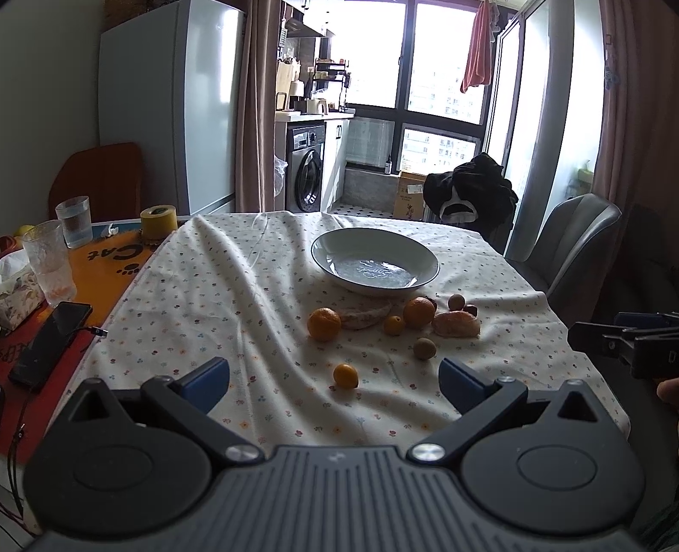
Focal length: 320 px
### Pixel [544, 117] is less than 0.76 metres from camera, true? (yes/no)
no

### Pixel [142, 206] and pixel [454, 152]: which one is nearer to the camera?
pixel [142, 206]

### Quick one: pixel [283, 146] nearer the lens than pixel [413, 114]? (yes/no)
yes

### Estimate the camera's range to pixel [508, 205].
1.25 metres

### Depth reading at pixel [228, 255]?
0.50 metres

